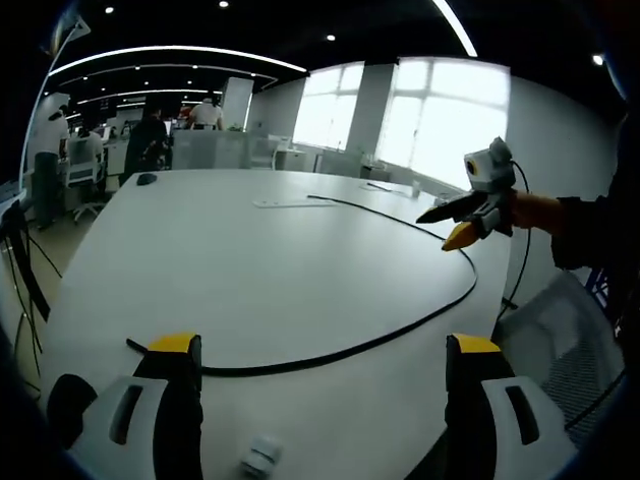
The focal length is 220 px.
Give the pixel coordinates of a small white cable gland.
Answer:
(260,459)

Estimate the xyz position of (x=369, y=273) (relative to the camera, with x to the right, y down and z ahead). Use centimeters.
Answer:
(8.8, 5.8, 37.1)

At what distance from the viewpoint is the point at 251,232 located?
42.5 centimetres

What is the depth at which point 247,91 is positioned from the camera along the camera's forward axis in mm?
5055

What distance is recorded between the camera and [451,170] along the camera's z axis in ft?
7.08

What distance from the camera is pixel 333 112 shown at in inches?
140.31

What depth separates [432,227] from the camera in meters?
0.78

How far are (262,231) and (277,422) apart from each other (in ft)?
1.20

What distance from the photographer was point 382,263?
41.4 centimetres

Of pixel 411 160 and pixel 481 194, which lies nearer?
pixel 481 194

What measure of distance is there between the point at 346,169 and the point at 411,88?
1.63m

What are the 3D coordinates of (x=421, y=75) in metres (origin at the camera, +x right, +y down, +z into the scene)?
(1.423, -2.327, 2.120)

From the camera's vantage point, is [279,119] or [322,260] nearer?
[322,260]

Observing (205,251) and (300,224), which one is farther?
(300,224)

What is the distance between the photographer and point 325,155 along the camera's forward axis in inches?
135.15

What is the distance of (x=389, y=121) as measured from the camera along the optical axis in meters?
2.73

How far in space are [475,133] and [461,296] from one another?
2.50m

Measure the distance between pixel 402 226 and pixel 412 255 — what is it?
0.748ft
